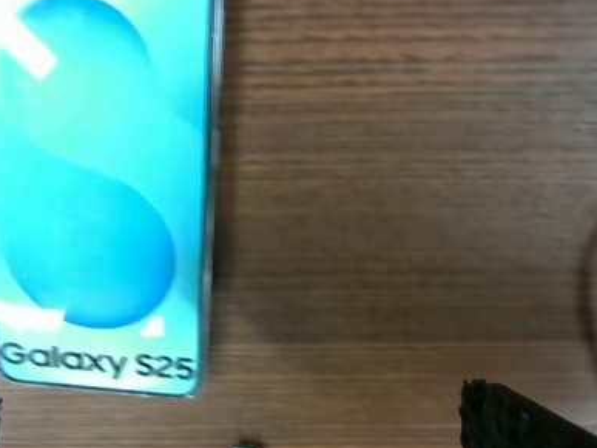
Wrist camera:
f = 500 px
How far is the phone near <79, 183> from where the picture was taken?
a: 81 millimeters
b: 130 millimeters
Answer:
b
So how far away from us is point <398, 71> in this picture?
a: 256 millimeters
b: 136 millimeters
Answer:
b
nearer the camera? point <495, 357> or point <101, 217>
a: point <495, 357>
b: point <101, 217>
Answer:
b
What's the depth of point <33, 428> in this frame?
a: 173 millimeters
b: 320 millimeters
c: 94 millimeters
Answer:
a
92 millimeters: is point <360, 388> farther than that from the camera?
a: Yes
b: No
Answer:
a
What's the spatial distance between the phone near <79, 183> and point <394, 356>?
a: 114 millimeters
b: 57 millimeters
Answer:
a
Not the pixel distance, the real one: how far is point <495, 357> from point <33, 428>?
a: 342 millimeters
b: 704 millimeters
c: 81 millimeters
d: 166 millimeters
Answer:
d
